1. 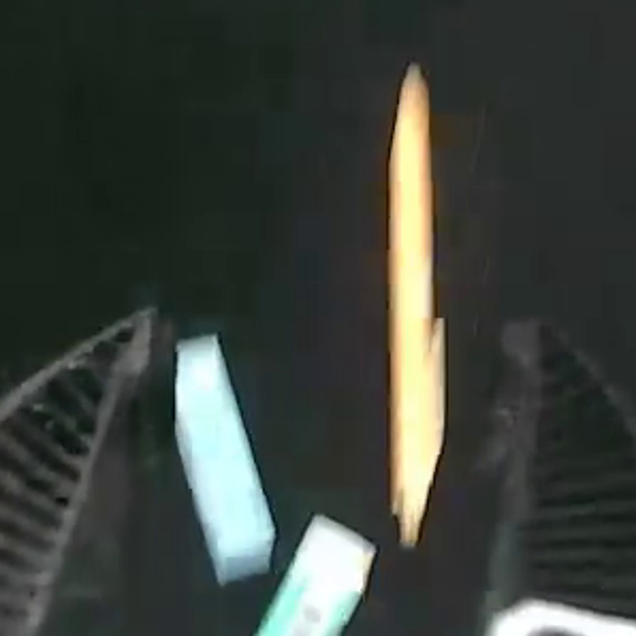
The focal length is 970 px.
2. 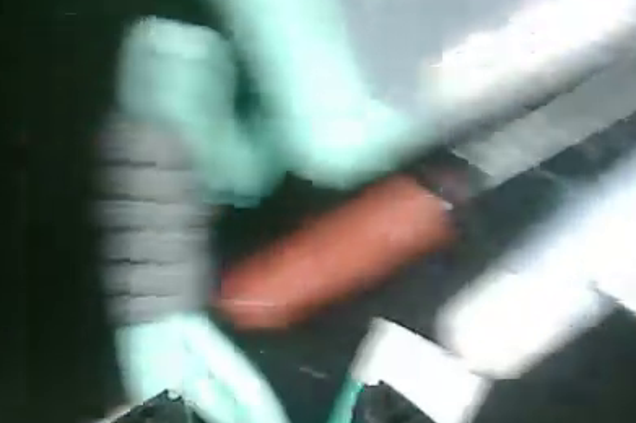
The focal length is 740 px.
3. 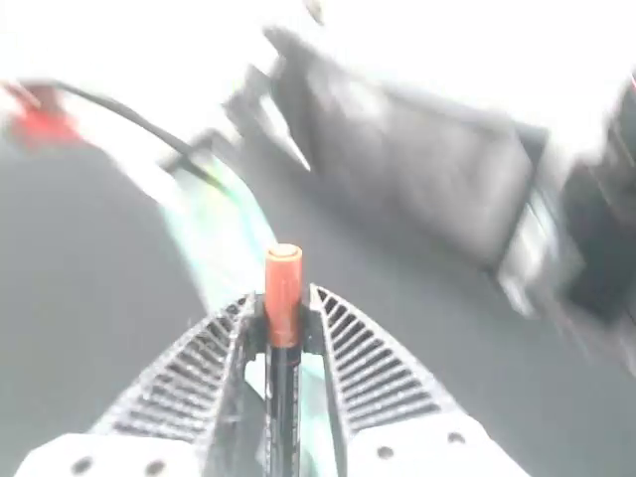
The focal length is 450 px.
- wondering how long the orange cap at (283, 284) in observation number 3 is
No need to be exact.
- 3 centimeters
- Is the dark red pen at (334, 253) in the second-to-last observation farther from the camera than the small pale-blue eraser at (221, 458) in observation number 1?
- no
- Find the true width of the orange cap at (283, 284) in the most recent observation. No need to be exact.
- 1 centimeter
